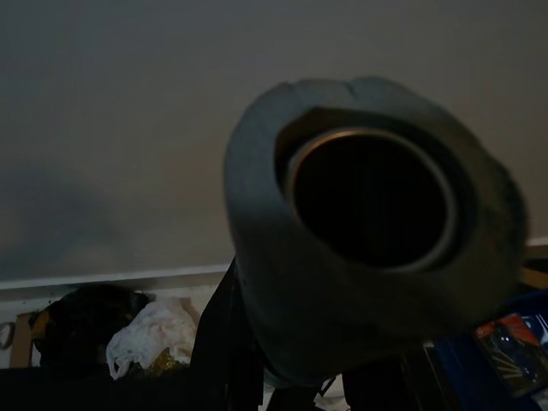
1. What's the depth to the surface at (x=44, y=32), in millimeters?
~245 millimeters
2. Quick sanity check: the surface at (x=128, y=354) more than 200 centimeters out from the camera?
no
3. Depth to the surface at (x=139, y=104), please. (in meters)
~0.300 meters
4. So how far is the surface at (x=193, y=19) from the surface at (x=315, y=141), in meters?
~0.227 meters
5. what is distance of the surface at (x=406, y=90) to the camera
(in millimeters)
~67 millimeters
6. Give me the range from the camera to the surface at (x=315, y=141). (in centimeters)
~6.2 centimeters
